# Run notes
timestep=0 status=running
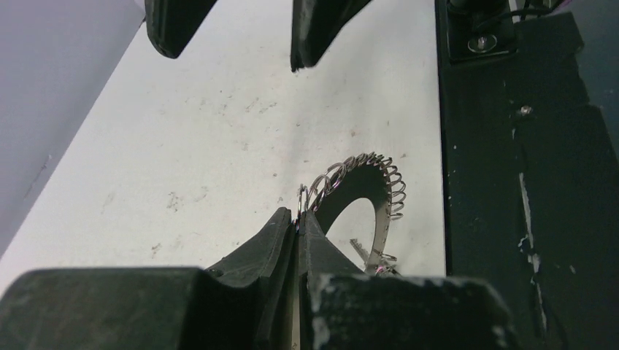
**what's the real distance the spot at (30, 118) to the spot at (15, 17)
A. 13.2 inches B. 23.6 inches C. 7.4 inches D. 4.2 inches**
C

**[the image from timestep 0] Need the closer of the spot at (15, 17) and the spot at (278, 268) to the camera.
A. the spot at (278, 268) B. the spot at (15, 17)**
A

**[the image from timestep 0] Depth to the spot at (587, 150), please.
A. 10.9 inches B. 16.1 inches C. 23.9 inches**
A

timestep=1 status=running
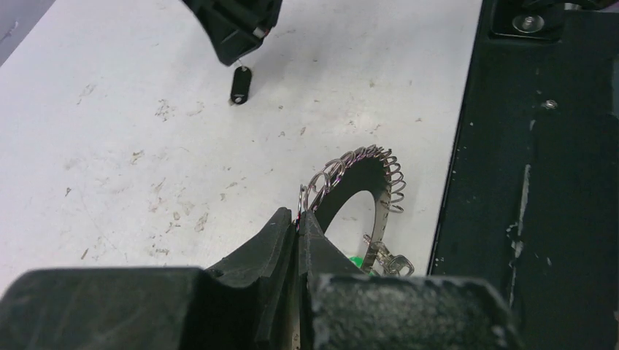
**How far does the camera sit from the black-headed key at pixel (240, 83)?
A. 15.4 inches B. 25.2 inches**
A

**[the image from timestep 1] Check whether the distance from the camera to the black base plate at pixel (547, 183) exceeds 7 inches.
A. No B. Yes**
B

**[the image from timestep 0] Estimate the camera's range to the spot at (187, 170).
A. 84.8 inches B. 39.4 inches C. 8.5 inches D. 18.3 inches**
D

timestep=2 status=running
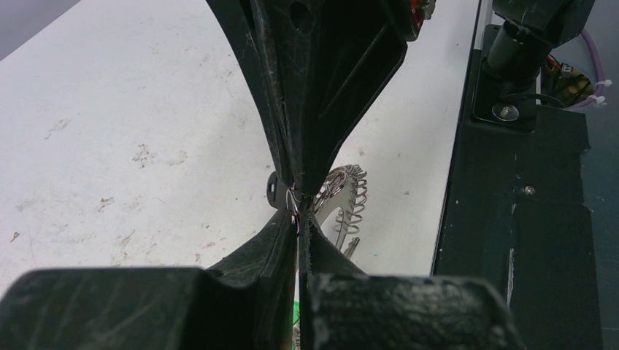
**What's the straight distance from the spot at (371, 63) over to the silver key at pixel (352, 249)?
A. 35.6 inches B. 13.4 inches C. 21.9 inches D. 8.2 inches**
D

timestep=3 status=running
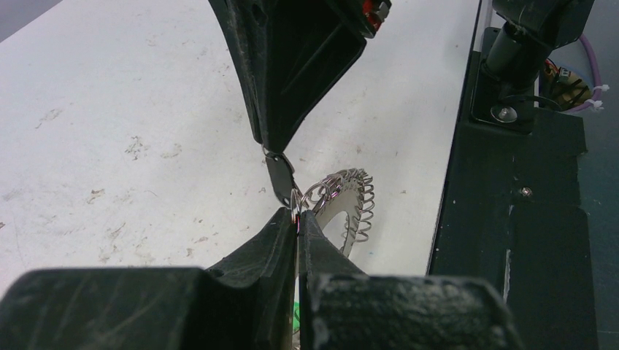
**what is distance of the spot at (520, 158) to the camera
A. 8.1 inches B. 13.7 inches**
B

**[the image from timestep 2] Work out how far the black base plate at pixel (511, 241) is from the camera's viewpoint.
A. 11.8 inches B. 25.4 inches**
A

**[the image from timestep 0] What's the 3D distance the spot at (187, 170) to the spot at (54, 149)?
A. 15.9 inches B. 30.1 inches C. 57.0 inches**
A

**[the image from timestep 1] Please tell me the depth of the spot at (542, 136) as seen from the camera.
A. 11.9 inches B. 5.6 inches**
A

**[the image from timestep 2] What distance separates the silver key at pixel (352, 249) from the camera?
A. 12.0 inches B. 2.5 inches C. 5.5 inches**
A

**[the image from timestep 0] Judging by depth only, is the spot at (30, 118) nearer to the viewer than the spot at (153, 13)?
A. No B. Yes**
A

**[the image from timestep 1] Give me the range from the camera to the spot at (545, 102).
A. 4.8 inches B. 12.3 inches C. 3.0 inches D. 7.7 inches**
B

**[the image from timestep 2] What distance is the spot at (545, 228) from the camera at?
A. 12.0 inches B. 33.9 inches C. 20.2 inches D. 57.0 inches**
A

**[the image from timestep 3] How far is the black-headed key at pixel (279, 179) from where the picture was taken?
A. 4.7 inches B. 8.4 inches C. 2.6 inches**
B

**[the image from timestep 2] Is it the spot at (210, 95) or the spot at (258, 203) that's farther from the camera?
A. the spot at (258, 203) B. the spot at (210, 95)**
B

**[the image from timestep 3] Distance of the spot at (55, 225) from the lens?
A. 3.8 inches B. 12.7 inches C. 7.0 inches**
B

